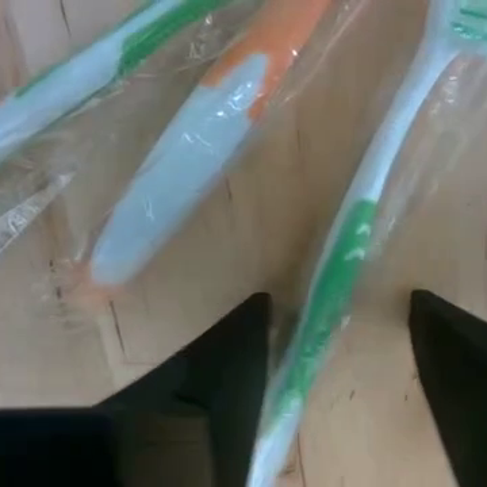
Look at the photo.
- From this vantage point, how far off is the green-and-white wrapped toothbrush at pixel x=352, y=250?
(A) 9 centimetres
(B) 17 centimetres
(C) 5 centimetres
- (A)
